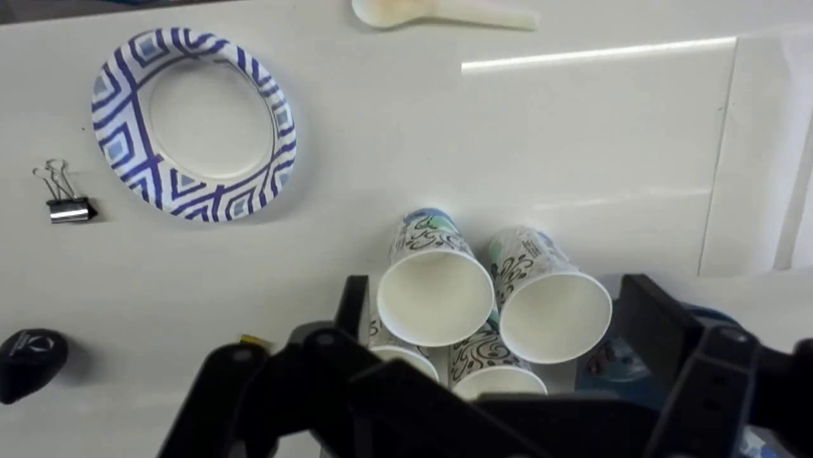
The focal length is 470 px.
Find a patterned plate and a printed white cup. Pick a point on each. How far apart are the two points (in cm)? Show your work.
Patterned plate: at (193, 196), depth ≈ 39.3 cm
Printed white cup: at (486, 369), depth ≈ 37.6 cm
Gap in the image plane ≈ 28.3 cm
Depth gap = 39.3 − 37.6 = 1.7 cm
Straight-line distance = √(gap in the image plane² + depth gap²) = √(28.3² + 1.7²) = 28.4 cm
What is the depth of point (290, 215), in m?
0.430
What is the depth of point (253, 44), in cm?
36.4
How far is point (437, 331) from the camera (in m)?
0.356
